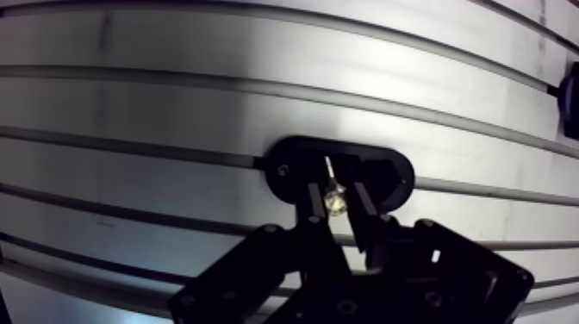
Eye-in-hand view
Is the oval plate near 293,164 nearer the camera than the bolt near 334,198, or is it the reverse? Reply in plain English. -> In this photo, of the oval plate near 293,164 and the bolt near 334,198, the one closer to the camera is the bolt.
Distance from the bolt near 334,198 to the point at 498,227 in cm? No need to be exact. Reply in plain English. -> The estimated distance from the bolt near 334,198 to the point at 498,227 is 18 centimetres.
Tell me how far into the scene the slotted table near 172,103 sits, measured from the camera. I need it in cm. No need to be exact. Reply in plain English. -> The distance from the camera to the slotted table near 172,103 is 21 centimetres.
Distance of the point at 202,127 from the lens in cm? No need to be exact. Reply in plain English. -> The distance from the camera to the point at 202,127 is 21 centimetres.
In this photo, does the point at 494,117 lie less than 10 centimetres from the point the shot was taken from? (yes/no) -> no
